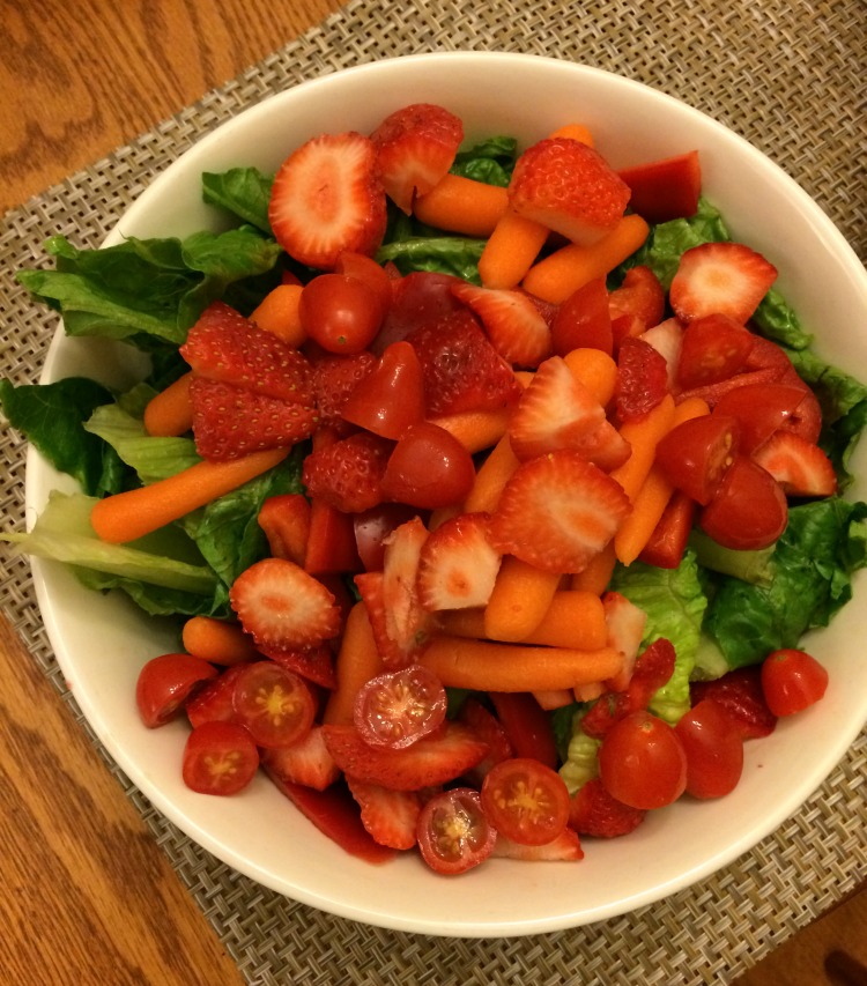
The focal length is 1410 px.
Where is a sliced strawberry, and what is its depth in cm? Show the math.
Location: (409, 760)
Edges: (333, 756), (483, 756)
Size in pixels = 483 − 333 = 150 px
Actual size ≈ 3.9 cm
Depth = focal length × actual size ÷ size in pixels = 1410 × 3.9 ÷ 150 = 36.7 cm
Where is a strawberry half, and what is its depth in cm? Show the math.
Location: (328, 200)
Edges: (309, 266), (349, 132)
Size in pixels = √((349 − 309)² + (266 − 132)²) = 140 px
Actual size ≈ 3.8 cm
Depth = focal length × actual size ÷ size in pixels = 1410 × 3.8 ÷ 140 = 38.3 cm
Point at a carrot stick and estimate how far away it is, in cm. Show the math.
Location: (514, 665)
Edges: (417, 660), (619, 667)
Size in pixels = √((619 − 417)² + (667 − 660)²) = 202 px
Actual size ≈ 5.1 cm
Depth = focal length × actual size ÷ size in pixels = 1410 × 5.1 ÷ 202 = 35.6 cm
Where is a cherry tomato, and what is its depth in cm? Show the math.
Location: (643, 762)
Edges: (624, 717), (661, 807)
Size in pixels = √((661 − 624)² + (807 − 717)²) = 97 px
Actual size ≈ 2.4 cm
Depth = focal length × actual size ÷ size in pixels = 1410 × 2.4 ÷ 97 = 34.9 cm
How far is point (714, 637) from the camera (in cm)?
38.5
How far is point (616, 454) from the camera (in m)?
0.354
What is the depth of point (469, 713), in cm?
38.2
